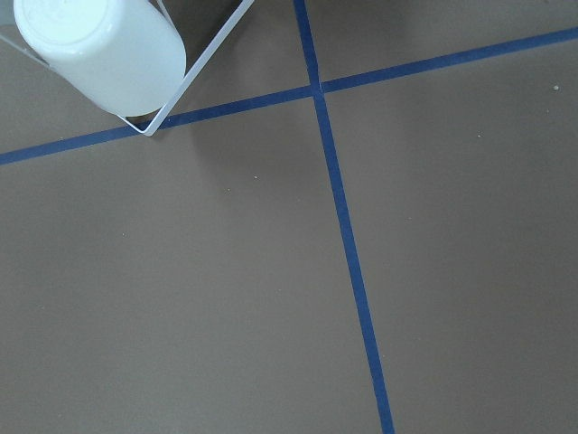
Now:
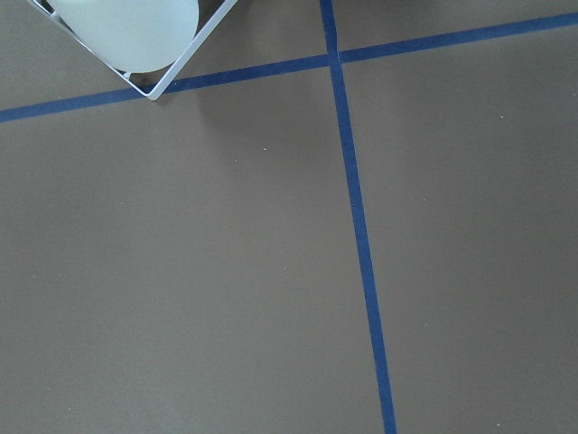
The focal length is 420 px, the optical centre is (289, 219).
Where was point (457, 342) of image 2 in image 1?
[449, 354]
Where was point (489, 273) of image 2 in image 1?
[476, 286]
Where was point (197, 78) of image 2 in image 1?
[189, 113]
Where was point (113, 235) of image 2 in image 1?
[115, 265]
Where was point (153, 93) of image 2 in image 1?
[149, 130]
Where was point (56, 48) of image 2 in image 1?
[57, 92]
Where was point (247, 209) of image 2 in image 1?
[240, 234]
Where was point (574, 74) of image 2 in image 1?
[547, 92]
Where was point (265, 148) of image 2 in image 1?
[255, 176]
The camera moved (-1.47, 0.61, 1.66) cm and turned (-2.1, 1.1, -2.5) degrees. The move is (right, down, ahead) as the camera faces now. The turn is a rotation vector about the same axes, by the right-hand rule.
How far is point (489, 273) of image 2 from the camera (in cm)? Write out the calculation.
Match in image 1: (476, 286)
Lens distortion: small
Without the rotation = (476, 286) rotated by (2.1, -1.1, 2.5) degrees = (463, 278)
Shift in x = 463 − 489 = -26 px
Pixels from centre = 463 − 289 = 174 px
Depth = (focal length × move right − pixels from centre × move ahead) ÷ shift = (420 × (-1.47) − 174 × 1.66) ÷ (-26) = (-617.4 − 288.84) ÷ (-26) = -906.24 ÷ (-26) = 34.9 cm
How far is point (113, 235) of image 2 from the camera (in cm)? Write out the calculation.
Match in image 1: (115, 265)
Lens distortion: small
Without the rotation = (115, 265) rotated by (2.1, -1.1, 2.5) degrees = (104, 242)
Shift in x = 104 − 113 = -9 px, too small to triangulate
Depth by eye ≈ 35.2 cm
